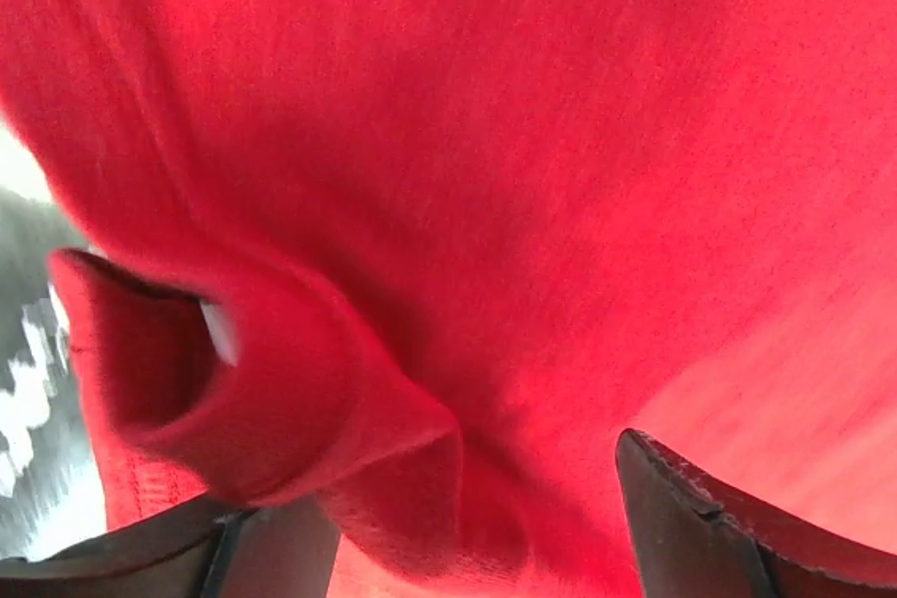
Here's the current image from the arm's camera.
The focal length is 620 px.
Q: What distance is the red cloth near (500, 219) from the camera at? Answer in a sentence.
A: Its depth is about 0.120 metres.
Q: How far apart sideways are the gripper tips and the red cloth, and in what direction? Tell me briefly.
A: 0.004 metres to the right, approximately.
